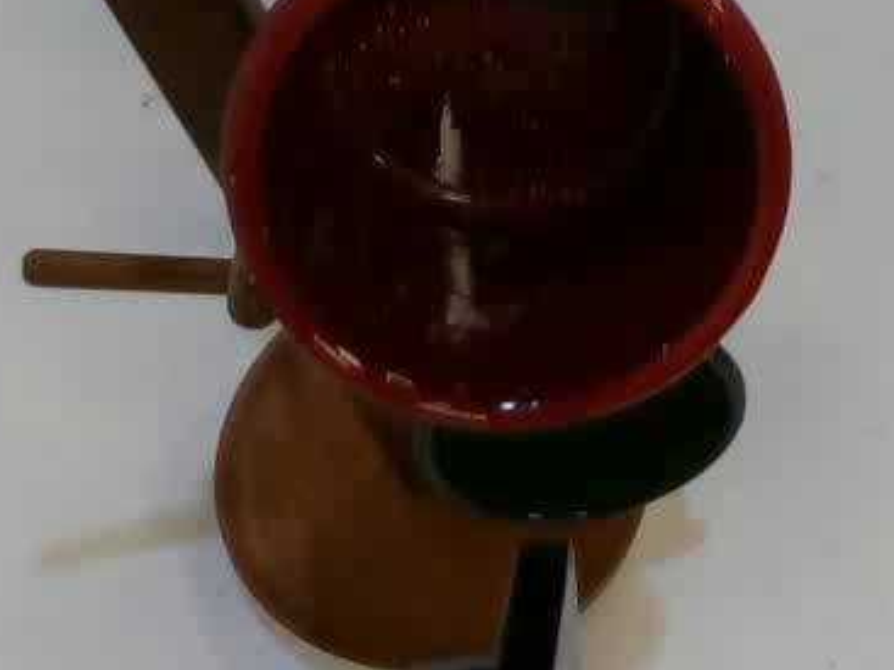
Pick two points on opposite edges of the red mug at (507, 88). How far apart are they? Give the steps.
Actual size ≈ 9.2 cm
Endpoints: (225, 123), (765, 58)
Size in the image = √((765 - 225)² + (123 - 58)²) = 544 px
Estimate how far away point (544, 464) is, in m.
0.413
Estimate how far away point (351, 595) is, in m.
0.478
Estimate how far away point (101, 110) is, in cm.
60.7
